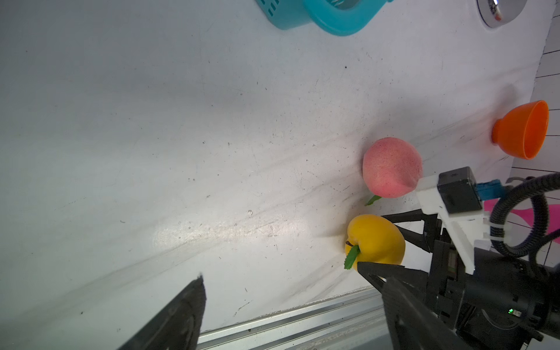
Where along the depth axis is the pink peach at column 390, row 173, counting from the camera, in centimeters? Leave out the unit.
24.2
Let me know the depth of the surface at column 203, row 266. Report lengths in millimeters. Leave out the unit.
221
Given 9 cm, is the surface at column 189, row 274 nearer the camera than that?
Nope
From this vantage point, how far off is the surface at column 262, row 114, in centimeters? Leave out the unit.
21.9
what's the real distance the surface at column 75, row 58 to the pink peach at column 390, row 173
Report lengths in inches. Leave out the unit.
12.4
